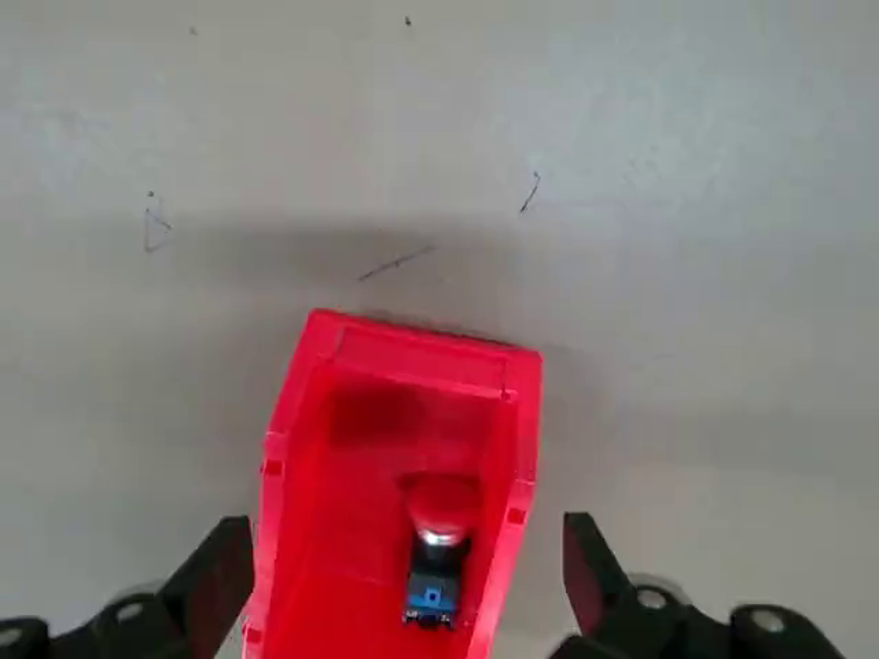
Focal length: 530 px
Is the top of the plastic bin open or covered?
The top of the bin is open.
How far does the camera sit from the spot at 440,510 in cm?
26.9 cm
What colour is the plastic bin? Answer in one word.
Red
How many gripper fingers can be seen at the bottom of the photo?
Two gripper fingers
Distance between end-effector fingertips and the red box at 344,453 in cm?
14.1 cm
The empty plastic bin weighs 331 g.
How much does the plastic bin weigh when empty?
331 g
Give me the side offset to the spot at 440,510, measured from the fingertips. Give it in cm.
Right 0.8 cm
